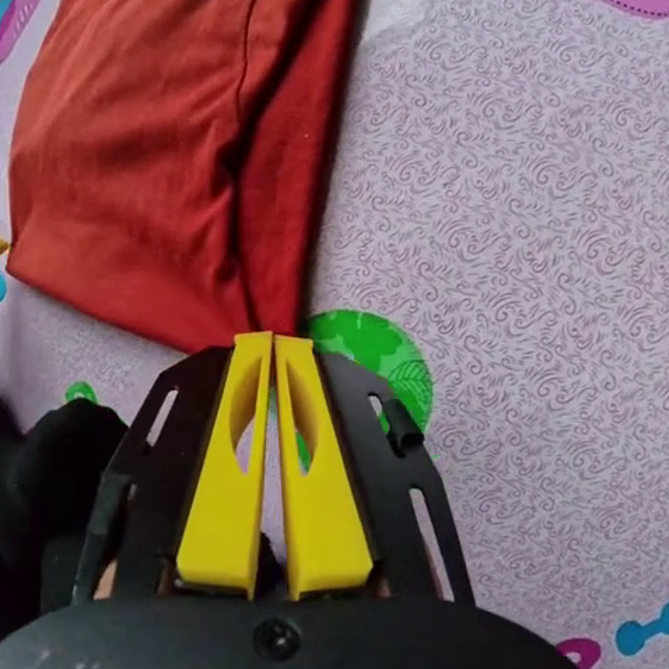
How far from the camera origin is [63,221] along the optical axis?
0.218m

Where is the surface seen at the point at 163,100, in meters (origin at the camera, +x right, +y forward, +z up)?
(-0.087, 0.171, 0.125)

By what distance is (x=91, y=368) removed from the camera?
24.4 cm

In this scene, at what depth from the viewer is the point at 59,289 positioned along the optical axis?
223mm

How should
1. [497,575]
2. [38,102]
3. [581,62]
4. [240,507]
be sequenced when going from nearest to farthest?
[240,507] < [581,62] < [497,575] < [38,102]

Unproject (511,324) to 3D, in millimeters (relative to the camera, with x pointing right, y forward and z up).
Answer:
(74, 155, 4)

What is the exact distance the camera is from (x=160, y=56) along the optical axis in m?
0.165

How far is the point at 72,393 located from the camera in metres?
0.257

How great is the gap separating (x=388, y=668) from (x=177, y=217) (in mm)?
200

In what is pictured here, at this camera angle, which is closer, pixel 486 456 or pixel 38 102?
pixel 486 456

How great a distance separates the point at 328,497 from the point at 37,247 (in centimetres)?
28.8

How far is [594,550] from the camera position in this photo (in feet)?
0.488

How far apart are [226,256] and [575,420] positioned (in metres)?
0.174

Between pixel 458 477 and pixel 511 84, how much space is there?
0.572ft

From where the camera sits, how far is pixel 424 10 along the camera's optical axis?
14.7cm

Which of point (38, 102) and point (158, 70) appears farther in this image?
point (38, 102)

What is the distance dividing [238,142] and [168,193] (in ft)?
0.157

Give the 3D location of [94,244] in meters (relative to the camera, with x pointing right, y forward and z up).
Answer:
(-0.149, 0.211, 0.057)

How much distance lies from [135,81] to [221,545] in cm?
22.9

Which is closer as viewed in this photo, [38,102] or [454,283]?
[454,283]

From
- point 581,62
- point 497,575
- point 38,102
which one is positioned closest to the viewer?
point 581,62

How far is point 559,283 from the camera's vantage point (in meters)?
0.147

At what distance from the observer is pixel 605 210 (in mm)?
136
